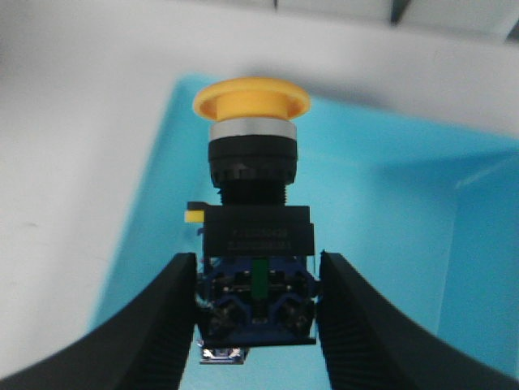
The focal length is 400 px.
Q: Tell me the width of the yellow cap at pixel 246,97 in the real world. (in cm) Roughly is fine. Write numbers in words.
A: one centimetre
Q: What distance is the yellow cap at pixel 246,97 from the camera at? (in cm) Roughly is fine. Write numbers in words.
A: twelve centimetres
